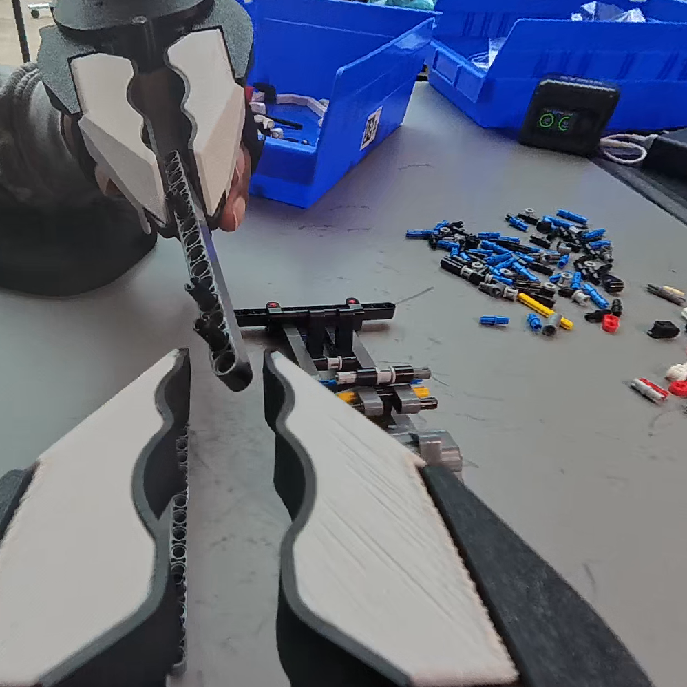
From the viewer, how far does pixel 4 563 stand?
0.214 feet

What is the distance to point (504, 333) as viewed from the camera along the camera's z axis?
0.369 m

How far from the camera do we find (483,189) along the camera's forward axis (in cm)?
55.4

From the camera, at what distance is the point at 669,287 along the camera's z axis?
0.431 meters

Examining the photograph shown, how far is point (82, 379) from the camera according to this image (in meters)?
0.272

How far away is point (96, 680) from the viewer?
5.6 cm

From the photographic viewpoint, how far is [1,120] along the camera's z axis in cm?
32.4

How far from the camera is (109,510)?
77 mm

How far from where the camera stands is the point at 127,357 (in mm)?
293

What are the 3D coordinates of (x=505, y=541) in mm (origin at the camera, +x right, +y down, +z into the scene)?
(22, 30, 85)
